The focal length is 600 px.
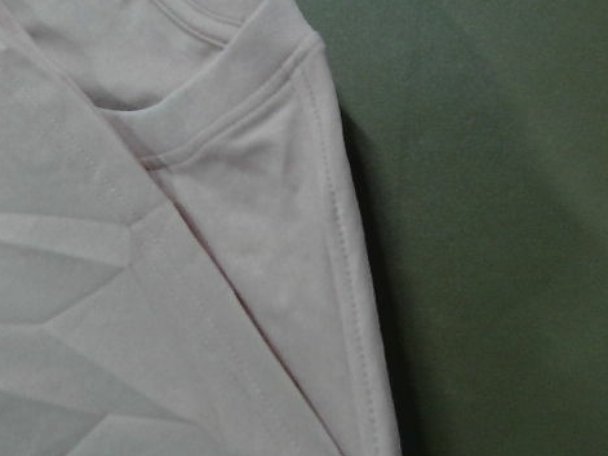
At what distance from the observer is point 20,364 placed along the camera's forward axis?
22.8cm

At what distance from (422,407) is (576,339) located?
0.055m

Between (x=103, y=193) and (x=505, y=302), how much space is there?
5.76 inches

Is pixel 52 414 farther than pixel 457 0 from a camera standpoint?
Yes

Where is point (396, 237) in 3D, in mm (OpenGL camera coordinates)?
(31, -3, -200)

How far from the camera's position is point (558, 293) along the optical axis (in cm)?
19.0

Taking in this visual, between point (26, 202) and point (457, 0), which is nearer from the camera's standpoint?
point (457, 0)

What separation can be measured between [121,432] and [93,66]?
13.3cm

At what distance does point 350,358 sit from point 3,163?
148mm

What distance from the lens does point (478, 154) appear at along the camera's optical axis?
0.194 m

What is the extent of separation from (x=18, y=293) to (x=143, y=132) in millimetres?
77

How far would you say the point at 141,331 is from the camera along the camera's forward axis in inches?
8.58

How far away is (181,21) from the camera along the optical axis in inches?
8.36

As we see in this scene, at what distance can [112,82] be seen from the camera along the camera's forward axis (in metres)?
0.218

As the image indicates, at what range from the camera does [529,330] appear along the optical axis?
7.57 inches

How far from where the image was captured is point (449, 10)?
195 mm

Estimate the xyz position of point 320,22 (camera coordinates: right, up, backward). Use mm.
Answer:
(6, 70, -203)

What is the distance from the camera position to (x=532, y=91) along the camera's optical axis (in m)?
0.190

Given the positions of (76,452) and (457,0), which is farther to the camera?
(76,452)

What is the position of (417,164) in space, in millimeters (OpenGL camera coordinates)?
(38, 21, -198)

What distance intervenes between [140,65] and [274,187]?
0.066 m
